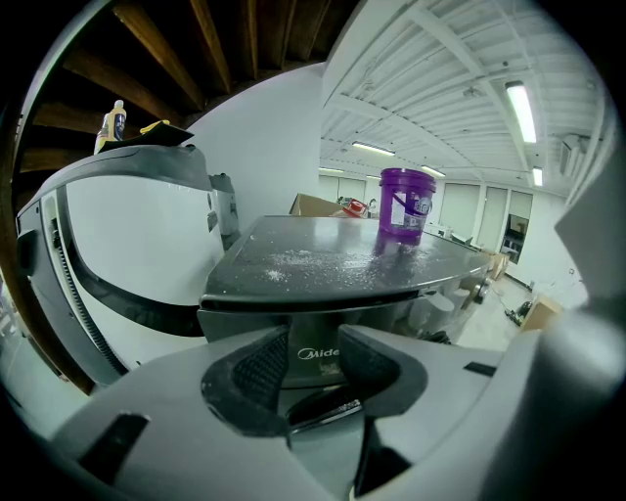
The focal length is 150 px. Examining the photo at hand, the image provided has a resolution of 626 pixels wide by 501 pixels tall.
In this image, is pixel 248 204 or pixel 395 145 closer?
pixel 248 204

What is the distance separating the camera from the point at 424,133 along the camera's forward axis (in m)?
2.084

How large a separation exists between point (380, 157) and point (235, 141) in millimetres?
4473

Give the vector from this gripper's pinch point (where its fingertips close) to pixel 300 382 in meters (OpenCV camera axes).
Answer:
(-0.019, 0.079, 0.011)

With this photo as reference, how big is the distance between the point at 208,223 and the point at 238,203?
106.1 cm

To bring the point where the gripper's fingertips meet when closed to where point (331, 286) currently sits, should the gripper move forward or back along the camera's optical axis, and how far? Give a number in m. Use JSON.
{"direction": "forward", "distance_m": 0.025}

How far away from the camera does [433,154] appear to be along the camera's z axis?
278.2cm

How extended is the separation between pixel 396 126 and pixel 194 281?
374.3cm

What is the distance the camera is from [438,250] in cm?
27.0

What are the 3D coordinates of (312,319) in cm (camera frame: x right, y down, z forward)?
(0.1, 5.1, 10.6)

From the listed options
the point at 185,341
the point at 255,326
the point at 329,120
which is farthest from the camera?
the point at 329,120

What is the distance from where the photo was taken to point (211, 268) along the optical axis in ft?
1.282

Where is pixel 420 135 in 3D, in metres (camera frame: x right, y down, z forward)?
(2.279, -2.457, 2.195)

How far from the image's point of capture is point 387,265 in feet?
0.602

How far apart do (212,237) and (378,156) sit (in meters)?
5.149

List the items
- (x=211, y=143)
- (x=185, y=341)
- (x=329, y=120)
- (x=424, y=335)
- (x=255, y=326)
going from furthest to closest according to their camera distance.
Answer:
(x=329, y=120)
(x=211, y=143)
(x=185, y=341)
(x=424, y=335)
(x=255, y=326)

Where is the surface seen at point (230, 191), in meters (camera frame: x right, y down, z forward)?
(-0.630, -0.472, 1.011)

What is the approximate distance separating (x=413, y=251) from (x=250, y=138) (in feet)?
5.261

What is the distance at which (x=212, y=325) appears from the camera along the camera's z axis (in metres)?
0.101

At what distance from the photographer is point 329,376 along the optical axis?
12.4 centimetres

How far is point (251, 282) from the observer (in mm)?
133

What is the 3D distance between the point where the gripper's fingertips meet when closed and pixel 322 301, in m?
0.014

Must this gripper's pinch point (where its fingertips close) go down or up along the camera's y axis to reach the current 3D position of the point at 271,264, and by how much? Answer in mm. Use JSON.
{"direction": "up", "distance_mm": 38}

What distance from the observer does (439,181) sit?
13.620ft

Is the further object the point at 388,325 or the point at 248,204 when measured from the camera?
the point at 248,204

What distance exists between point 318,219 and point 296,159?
1144 mm

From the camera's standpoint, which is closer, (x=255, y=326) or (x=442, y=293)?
(x=255, y=326)
